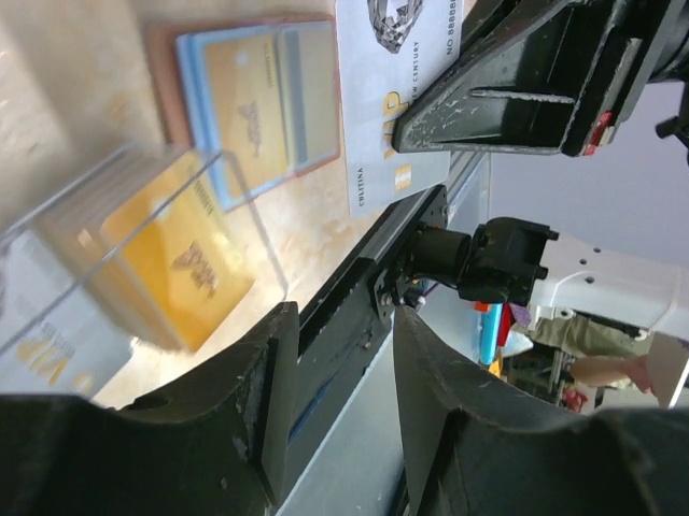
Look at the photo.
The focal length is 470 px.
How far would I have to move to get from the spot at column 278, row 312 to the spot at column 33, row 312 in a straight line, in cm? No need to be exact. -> 13 centimetres.
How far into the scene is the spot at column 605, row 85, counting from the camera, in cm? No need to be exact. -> 19 centimetres.
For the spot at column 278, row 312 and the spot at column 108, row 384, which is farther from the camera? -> The spot at column 108, row 384.
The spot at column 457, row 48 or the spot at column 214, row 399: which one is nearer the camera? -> The spot at column 214, row 399.
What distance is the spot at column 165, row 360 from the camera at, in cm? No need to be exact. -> 27 centimetres.
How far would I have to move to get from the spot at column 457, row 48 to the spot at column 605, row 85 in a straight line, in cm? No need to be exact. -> 6 centimetres.
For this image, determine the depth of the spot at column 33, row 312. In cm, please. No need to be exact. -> 19 centimetres.
